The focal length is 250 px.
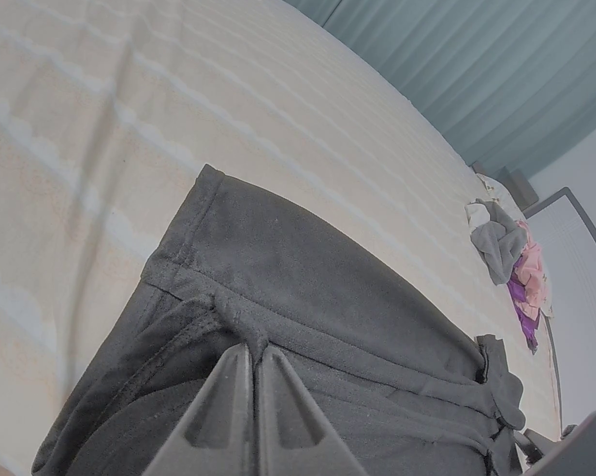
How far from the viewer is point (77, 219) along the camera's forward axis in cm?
10.5

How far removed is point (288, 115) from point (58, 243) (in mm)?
280

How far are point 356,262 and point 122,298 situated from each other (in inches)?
6.38

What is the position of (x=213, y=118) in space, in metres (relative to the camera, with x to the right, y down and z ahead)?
(-0.076, -0.113, 0.210)

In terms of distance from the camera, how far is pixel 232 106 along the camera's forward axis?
0.774 feet

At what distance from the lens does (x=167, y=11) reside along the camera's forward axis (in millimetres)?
269

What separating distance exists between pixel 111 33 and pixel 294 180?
0.274 metres

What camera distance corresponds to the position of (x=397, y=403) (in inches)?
6.79

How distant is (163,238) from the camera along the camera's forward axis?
5.08 inches

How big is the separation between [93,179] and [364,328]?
211mm

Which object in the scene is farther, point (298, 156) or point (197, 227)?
point (298, 156)

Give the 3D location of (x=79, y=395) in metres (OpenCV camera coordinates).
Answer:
(-0.089, 0.070, 0.071)

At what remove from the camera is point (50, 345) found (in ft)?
0.249

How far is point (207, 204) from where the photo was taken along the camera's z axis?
0.149 m

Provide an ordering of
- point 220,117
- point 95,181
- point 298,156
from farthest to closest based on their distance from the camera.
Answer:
point 298,156
point 220,117
point 95,181

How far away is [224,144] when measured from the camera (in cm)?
20.2

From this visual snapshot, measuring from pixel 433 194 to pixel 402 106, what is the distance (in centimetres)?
55.2

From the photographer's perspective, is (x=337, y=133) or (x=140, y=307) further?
(x=337, y=133)

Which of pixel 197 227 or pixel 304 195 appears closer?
pixel 197 227

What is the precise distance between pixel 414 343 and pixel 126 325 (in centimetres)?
22.2

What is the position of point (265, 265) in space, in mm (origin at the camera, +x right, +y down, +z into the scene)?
(-20, 18, 157)

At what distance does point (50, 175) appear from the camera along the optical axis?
102mm

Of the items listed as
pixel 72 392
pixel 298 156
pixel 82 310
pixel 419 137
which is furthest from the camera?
pixel 419 137
